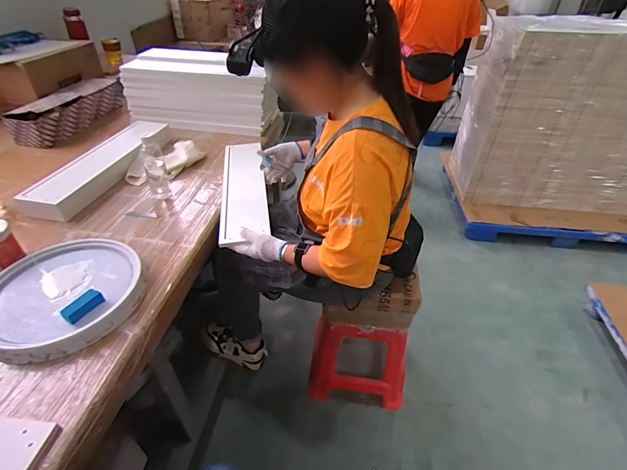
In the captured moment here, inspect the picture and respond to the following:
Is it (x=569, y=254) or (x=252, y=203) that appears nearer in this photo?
(x=252, y=203)

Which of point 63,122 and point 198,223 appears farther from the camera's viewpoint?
point 63,122

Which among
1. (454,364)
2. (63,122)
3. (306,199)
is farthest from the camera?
(454,364)

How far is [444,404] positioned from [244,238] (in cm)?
106.6

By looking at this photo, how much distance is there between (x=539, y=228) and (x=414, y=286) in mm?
1601

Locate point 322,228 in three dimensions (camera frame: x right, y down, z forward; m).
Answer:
(0.023, -0.016, 0.863)

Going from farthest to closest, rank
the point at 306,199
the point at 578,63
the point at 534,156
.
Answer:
the point at 534,156 > the point at 578,63 > the point at 306,199

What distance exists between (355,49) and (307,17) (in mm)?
112

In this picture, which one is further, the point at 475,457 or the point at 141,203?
the point at 475,457

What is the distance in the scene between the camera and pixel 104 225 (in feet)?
2.940

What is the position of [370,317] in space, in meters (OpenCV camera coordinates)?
(0.180, 0.261, 1.083)

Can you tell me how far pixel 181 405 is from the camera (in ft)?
2.991

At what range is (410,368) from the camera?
4.726 ft

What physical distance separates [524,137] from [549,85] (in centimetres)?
29.3

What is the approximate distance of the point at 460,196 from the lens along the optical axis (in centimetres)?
232.8

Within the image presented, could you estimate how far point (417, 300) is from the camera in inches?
40.50

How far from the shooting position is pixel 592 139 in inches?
81.52

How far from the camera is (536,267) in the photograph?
207.7cm

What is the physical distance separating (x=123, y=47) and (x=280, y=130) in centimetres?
93.2

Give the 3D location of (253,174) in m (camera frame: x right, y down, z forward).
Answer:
(-0.181, -0.182, 1.036)

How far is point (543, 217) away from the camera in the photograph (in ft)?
7.344

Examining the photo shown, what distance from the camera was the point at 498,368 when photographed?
151.4cm

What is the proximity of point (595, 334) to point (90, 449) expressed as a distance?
2.008 m
